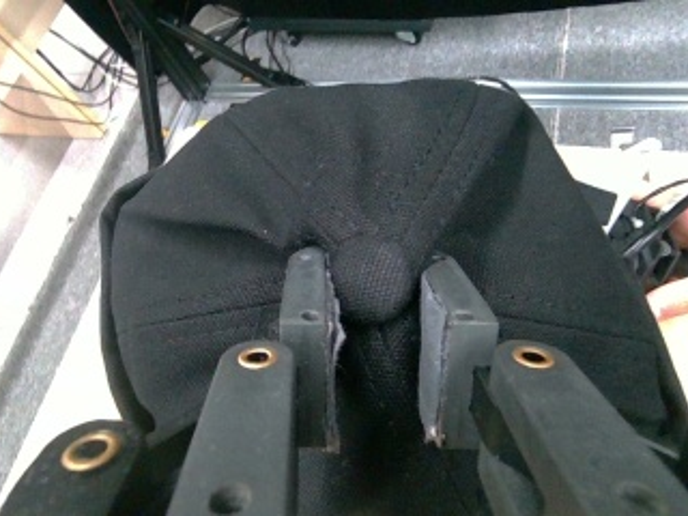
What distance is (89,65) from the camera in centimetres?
168.4

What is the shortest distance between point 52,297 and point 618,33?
1740 mm

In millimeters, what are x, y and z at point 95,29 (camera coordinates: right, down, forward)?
(-691, -638, 1256)

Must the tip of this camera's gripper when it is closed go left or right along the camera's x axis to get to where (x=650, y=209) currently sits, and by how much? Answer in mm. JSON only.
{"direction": "right", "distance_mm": 204}

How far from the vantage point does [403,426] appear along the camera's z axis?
0.324 ft

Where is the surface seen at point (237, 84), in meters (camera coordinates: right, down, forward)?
(-0.353, -0.573, 1.526)

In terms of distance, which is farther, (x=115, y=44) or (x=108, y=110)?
(x=108, y=110)

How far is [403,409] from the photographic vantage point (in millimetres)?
99

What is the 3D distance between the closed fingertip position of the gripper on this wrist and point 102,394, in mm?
476

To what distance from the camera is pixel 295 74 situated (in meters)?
1.477

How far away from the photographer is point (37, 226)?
1.477 m

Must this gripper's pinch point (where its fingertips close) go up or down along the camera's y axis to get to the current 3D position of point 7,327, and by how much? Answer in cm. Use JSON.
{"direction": "down", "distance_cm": 20.1}

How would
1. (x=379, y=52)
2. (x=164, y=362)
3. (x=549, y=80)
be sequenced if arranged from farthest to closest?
(x=379, y=52) > (x=549, y=80) > (x=164, y=362)

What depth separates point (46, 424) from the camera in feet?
1.601

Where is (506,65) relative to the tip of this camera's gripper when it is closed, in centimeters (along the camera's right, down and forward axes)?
(43.4, -52.8, 116.7)

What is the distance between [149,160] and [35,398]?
2.465 feet

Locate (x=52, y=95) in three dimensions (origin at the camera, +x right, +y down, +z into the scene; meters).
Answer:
(-0.908, -0.506, 1.401)

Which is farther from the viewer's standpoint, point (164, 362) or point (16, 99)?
point (16, 99)

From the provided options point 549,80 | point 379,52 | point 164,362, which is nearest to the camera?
point 164,362

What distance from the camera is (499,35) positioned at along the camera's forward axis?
52.21 inches

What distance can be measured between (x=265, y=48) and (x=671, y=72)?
114.9 centimetres

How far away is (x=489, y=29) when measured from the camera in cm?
134.5

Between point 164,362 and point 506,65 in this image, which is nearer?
point 164,362

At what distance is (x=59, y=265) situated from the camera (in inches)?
55.04

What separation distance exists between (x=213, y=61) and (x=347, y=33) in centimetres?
48.2

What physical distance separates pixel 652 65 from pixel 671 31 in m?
0.113
